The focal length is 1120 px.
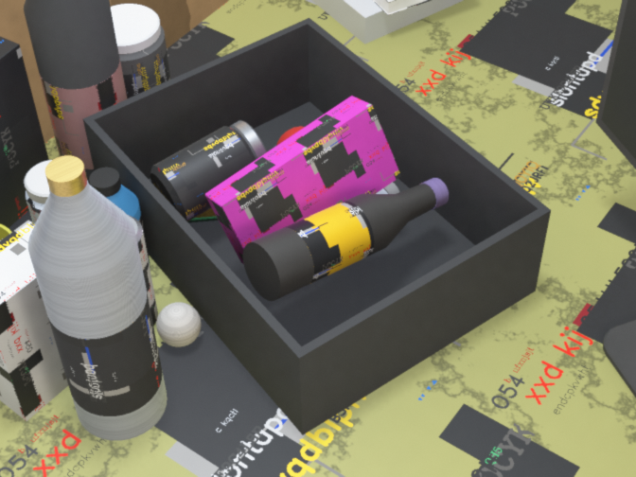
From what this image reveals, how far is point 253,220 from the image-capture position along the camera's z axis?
3.582ft

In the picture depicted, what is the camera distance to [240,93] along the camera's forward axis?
1306mm

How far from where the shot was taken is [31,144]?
1228 mm

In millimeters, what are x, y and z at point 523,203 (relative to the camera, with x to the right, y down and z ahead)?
(203, -34, 1106)

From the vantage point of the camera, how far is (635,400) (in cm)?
107.9

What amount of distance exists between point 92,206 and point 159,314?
259mm

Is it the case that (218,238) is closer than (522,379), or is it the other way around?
(522,379)

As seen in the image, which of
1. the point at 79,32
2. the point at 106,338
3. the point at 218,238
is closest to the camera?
the point at 106,338

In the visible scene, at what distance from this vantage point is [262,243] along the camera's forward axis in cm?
104.2

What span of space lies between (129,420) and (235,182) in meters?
0.251

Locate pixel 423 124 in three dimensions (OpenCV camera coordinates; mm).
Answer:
(112, -121, 1193)

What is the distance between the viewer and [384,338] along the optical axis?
3.413 ft

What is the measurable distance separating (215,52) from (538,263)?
0.555 m

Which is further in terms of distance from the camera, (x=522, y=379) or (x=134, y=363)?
(x=522, y=379)

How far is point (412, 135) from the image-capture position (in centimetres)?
122.3

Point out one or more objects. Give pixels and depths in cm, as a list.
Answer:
- ball (178, 324): 110.0 cm
- box (8, 325): 98.2 cm
- jar (205, 167): 116.3 cm

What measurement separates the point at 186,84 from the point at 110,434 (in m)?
0.410

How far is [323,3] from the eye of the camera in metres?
1.518
